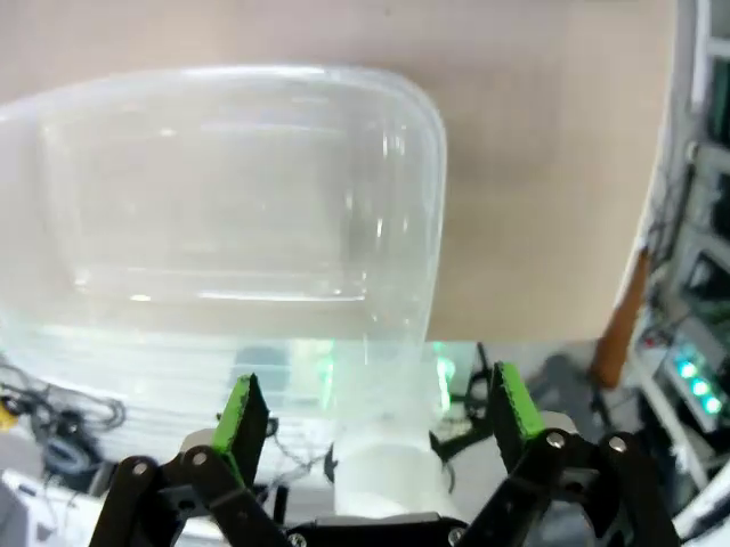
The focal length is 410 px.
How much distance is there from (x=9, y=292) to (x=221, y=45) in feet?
1.14

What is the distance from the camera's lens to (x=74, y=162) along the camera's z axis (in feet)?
0.87

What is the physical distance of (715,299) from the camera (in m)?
0.99

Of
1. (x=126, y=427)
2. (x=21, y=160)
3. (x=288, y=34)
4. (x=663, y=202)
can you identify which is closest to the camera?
(x=288, y=34)

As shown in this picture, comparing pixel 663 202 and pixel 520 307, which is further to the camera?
pixel 663 202

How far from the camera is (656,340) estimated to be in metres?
1.43

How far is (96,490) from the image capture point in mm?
686

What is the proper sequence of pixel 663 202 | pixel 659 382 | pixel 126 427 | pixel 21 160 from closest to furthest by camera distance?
pixel 21 160 → pixel 126 427 → pixel 663 202 → pixel 659 382

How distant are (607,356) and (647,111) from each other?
1.45m

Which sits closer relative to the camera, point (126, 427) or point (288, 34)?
point (288, 34)

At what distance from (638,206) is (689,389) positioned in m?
1.63

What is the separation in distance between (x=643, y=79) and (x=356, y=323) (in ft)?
0.99

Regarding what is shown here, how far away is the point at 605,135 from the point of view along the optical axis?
0.843 ft

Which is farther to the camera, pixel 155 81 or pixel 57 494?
pixel 57 494

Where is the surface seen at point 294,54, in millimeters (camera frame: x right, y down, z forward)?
(-45, -146, 236)

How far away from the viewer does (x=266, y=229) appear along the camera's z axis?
0.975 feet

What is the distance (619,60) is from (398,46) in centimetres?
16.2

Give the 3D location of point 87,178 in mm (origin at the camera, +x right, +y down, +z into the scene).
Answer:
(-222, -82, 272)

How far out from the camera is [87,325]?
0.35m

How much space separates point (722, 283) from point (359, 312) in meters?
1.29

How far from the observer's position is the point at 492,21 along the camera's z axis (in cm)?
22.3

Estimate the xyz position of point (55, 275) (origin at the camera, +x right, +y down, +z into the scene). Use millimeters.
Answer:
(-295, -6, 317)

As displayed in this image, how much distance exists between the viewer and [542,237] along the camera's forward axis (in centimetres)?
30.0
